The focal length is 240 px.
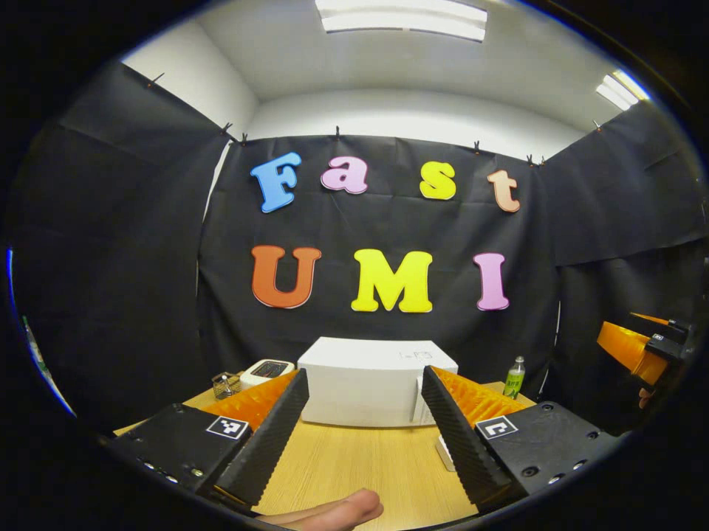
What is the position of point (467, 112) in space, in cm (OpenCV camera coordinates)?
(84.8, -136.1, 130.4)

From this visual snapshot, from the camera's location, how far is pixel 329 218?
3.386 ft

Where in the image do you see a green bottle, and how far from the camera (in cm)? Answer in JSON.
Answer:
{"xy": [514, 377], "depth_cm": 54.3}

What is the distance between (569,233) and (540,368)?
0.842 meters

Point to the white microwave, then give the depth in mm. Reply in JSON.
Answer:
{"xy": [373, 391], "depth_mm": 491}

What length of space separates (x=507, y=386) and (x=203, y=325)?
1295 mm

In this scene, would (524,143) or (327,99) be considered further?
(327,99)

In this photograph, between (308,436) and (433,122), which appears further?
(433,122)

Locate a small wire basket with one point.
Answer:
[224,385]

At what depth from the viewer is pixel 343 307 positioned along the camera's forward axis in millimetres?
958

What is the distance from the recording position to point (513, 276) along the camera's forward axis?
943 millimetres

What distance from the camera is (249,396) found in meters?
0.098

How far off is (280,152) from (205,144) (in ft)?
1.429

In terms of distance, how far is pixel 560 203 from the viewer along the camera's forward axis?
956 mm

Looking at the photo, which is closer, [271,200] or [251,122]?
[271,200]

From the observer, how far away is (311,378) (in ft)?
1.649

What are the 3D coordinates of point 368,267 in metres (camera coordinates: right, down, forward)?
(0.060, 0.009, 0.990)

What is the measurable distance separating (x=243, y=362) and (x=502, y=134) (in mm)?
2288

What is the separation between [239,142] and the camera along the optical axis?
3.636 feet

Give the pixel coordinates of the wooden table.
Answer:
[357,464]

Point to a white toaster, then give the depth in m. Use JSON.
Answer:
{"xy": [266, 369], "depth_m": 0.606}

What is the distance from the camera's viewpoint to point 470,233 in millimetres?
994
